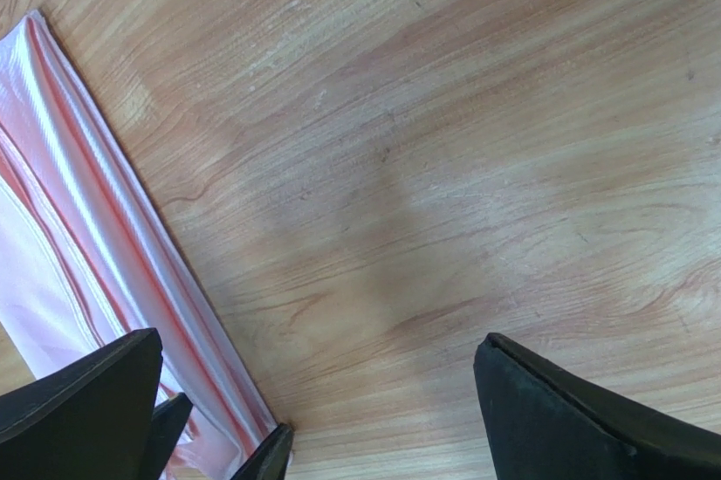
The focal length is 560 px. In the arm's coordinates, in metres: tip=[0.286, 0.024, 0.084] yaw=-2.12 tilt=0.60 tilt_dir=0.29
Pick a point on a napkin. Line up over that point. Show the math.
Napkin: at (67, 266)
Spot straight below the gripper: (406, 239)
Gap right in the picture ≈ -0.197 m
Gap up in the picture ≈ -0.056 m
Picture right, in the arm's axes = (cos(yaw), sin(yaw)) = (cos(-2.12), sin(-2.12)) = (-0.522, -0.853)
Picture up, in the arm's axes = (-sin(yaw), cos(yaw)) = (0.853, -0.522)
Move = gap right × picture right + gap up × picture up = -0.197 × (-0.522, -0.853) + (-0.056) × (0.853, -0.522) = (0.055, 0.197) m
Target = tip + move = (0.286, 0.024) + (0.055, 0.197) = (0.341, 0.221) m
Length of the move = √(0.055² + 0.197²) = 0.205 m
Lined up to begin with (within 0.02 m)? 0.205 ≥ 0.02, so no
